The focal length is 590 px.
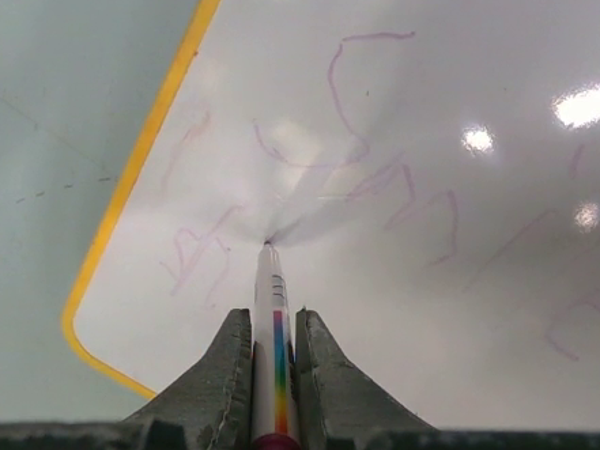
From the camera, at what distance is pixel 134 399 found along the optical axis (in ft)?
1.01

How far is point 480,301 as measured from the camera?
0.749ft

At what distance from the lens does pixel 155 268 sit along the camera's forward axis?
0.25 metres

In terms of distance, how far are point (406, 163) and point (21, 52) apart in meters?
0.24

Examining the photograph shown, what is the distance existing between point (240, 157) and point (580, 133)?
0.11 metres

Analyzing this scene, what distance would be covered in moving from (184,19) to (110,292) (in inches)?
7.11

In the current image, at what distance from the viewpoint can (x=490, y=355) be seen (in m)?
0.24

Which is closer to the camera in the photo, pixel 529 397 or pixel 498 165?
pixel 498 165

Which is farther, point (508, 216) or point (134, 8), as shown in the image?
point (134, 8)

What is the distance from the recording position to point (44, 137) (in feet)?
1.06

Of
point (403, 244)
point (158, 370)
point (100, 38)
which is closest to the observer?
point (403, 244)

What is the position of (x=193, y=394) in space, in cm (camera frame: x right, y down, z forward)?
(-1.7, 2.7, 9.0)

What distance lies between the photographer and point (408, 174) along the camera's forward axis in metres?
0.21

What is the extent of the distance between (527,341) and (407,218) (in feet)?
0.24

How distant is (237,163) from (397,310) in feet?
0.29

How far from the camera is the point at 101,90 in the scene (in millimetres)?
334

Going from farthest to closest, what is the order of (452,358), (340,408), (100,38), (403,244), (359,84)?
1. (100,38)
2. (452,358)
3. (403,244)
4. (359,84)
5. (340,408)

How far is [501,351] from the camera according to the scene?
241 millimetres

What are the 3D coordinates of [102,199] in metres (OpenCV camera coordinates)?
(-0.110, -0.014, 0.324)

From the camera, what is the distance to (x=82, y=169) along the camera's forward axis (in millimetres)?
324

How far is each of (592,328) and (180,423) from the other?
0.642 ft

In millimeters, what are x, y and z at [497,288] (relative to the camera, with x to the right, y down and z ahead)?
(75, 24, 223)

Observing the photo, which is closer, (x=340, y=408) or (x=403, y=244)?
(x=340, y=408)
